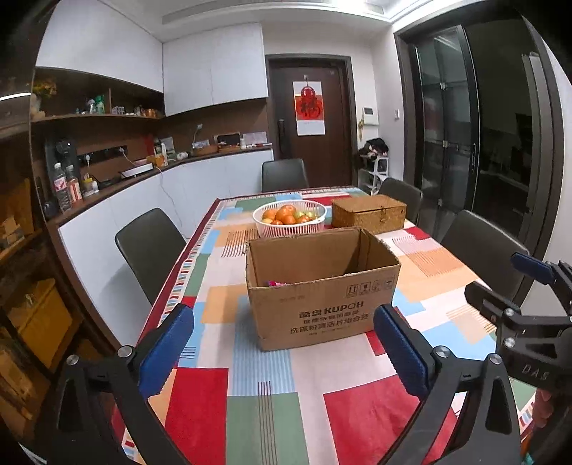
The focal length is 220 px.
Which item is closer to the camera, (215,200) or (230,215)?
(230,215)

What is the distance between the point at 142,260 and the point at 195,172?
4.723ft

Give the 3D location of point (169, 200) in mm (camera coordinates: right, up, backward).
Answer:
(-920, 347, -1578)

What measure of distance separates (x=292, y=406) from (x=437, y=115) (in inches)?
81.65

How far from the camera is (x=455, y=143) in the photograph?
1162mm

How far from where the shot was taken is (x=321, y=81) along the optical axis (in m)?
2.028

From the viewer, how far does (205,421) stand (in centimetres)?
23.2

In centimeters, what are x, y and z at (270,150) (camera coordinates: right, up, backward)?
(-12.2, 87.9, -194.7)

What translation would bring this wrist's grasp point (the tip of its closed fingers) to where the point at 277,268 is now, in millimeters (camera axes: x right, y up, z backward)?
(-11, -15, -308)

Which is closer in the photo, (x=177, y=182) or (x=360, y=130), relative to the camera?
(x=177, y=182)

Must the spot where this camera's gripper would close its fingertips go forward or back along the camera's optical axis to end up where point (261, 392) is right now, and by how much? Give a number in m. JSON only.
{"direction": "forward", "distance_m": 0.152}

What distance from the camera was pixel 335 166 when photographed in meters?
2.528

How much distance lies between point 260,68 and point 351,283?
6.884 ft

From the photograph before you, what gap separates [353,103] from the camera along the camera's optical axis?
2014 mm

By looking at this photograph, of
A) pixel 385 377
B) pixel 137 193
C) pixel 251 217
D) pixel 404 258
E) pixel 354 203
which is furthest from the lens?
pixel 137 193

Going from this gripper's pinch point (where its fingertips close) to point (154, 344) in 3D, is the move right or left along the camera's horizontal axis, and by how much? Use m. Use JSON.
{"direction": "left", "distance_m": 0.055}

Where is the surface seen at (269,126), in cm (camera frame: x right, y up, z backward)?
(-15.1, 123.3, -207.7)

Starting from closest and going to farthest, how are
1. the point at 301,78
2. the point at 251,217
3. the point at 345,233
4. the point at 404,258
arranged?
the point at 345,233
the point at 404,258
the point at 251,217
the point at 301,78

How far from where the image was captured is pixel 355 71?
1.838m

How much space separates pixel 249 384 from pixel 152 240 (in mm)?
796

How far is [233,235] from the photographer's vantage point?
2.635 feet

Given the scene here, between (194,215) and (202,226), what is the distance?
53.30 inches

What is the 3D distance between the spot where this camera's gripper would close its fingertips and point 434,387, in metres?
0.097

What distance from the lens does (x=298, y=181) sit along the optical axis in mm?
1801

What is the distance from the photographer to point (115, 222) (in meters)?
0.902

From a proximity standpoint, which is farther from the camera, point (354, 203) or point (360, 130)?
point (360, 130)

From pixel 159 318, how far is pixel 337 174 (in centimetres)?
256.5
